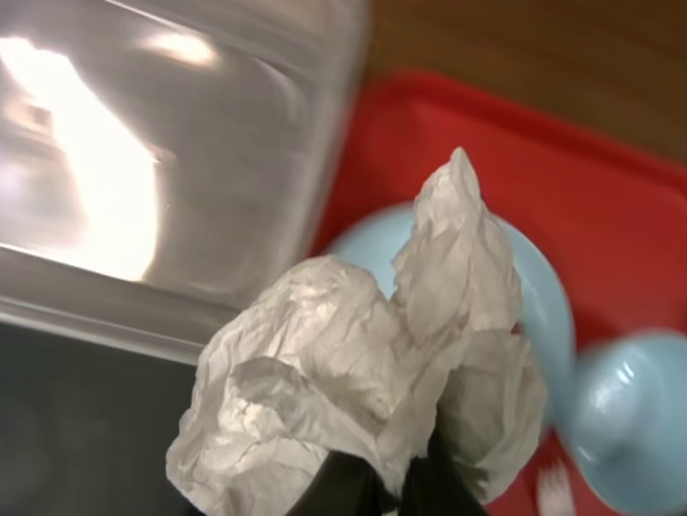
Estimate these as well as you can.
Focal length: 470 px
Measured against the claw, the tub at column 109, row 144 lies left.
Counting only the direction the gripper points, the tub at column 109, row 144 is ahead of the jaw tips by 210 mm.
